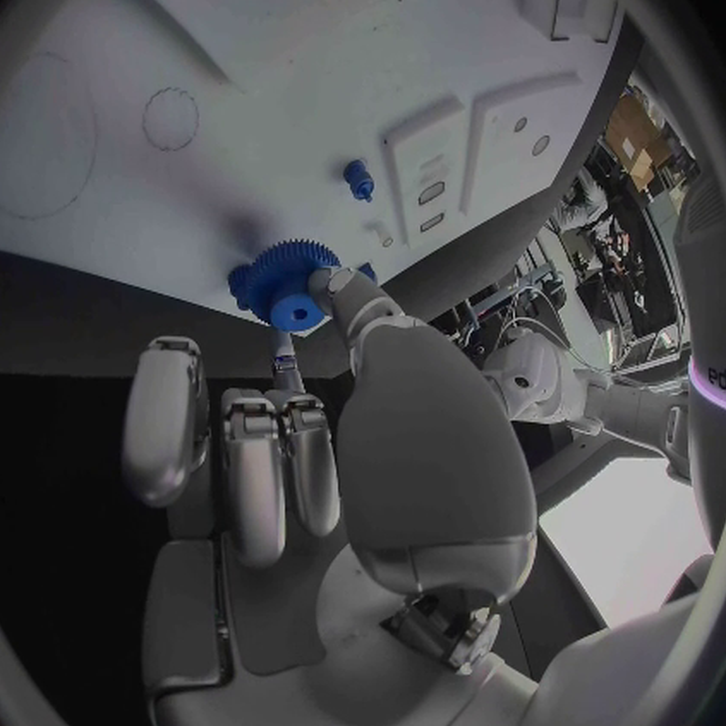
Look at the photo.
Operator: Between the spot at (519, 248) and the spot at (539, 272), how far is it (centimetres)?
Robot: Roughly 105.9 centimeters
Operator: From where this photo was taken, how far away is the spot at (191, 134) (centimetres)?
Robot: Roughly 5.9 centimeters
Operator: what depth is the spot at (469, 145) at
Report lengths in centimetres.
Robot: Roughly 13.1 centimeters
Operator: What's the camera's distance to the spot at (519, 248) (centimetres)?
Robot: Roughly 42.2 centimeters
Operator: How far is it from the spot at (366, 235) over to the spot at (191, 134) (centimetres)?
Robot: Roughly 14.5 centimeters
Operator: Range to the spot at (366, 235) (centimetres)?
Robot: Roughly 18.5 centimeters
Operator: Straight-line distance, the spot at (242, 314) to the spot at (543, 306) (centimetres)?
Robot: Roughly 181.1 centimeters
